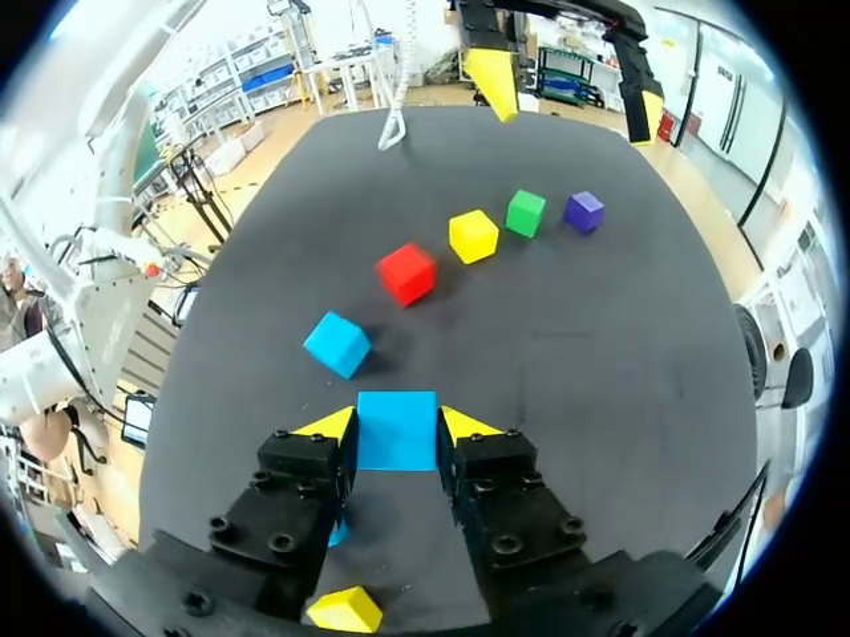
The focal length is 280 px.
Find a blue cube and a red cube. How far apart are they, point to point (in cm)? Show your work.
Blue cube: pixel (338, 344), depth ≈ 17.5 cm
Red cube: pixel (408, 271), depth ≈ 20.0 cm
Difference across the image ≈ 6.7 cm
Depth difference = 20.0 − 17.5 = 2.5 cm
Straight-line distance = √(difference across the image² + depth difference²) = √(6.7² + 2.5²) = 7.2 cm
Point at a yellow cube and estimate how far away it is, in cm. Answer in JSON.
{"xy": [473, 235], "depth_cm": 21.4}
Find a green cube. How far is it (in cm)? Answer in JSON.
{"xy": [526, 206], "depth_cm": 22.8}
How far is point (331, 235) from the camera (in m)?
0.274
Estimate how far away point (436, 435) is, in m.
0.097
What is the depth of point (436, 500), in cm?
14.4
